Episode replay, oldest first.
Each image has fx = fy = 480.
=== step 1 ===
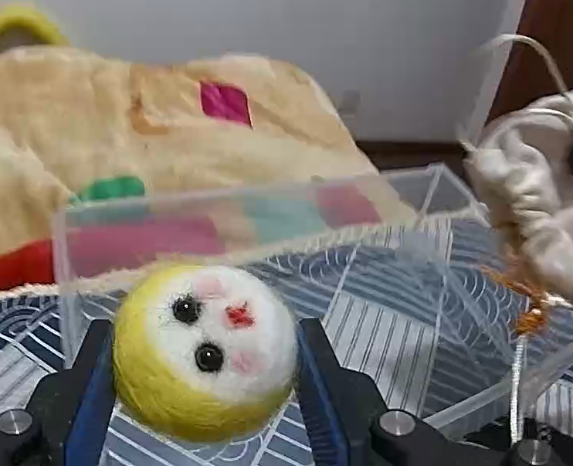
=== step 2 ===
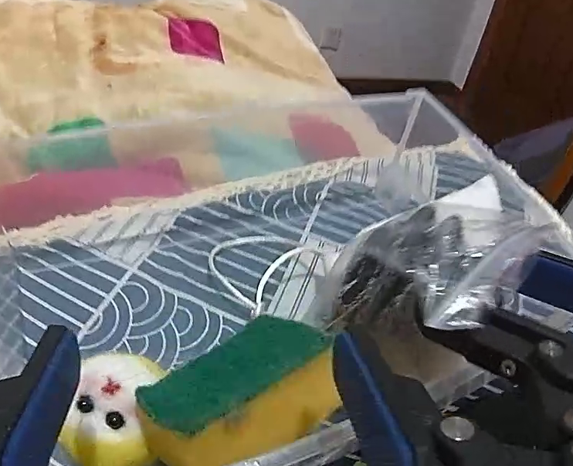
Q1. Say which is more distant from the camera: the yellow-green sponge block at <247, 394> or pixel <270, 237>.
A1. I'd go with pixel <270, 237>.

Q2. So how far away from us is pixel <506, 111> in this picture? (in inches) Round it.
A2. Pixel <506, 111> sits about 82 inches away.

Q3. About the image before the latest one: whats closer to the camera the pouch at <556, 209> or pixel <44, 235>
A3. Should be the pouch at <556, 209>.

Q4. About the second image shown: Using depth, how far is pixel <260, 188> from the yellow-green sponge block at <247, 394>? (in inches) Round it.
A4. Looks like 7 inches.

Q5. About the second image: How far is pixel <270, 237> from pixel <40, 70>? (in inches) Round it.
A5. 17 inches

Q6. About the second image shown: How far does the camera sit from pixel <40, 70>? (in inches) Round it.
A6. 20 inches, roughly.

